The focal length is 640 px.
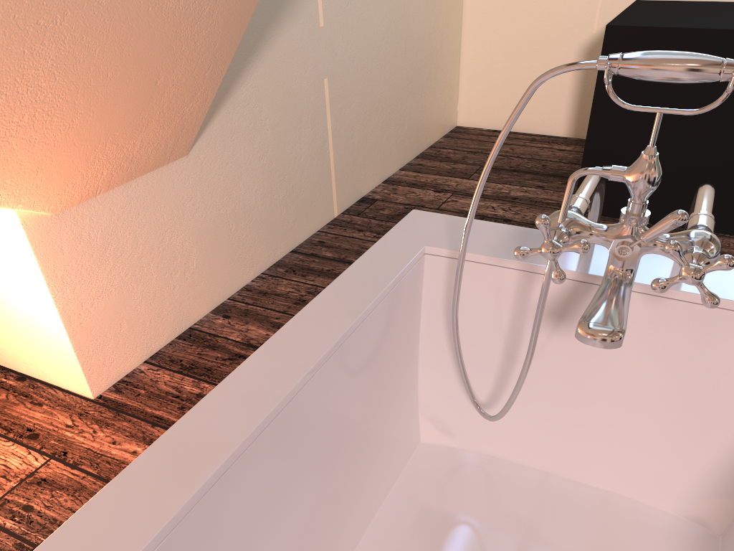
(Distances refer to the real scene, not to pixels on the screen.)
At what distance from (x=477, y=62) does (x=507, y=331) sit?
309cm

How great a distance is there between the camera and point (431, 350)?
1195 mm

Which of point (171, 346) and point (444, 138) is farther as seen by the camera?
point (444, 138)

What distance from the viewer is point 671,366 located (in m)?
1.01

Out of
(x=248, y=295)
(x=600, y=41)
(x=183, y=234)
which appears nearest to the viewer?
(x=183, y=234)

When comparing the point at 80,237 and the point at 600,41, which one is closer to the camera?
the point at 80,237

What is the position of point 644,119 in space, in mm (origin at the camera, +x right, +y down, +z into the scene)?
(1095, -717, 2511)

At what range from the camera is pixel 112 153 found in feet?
5.10

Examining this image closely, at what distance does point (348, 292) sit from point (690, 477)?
0.65m

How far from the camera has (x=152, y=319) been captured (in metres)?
1.97

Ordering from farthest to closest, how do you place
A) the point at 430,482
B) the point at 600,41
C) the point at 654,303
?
the point at 600,41, the point at 430,482, the point at 654,303

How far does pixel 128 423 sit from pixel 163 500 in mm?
1189

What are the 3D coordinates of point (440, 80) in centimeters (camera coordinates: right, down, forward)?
(42, -126, 363)

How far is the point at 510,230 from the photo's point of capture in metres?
1.16

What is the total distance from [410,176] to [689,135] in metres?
1.32

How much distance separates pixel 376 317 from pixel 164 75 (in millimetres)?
871

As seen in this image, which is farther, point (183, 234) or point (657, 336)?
point (183, 234)

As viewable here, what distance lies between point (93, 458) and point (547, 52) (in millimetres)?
3175

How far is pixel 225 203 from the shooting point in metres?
2.15

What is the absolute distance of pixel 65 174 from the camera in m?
1.46

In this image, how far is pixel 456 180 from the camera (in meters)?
3.23

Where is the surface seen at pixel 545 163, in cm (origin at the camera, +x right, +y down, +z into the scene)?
(96, -74, 341)

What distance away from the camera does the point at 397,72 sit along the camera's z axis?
122 inches
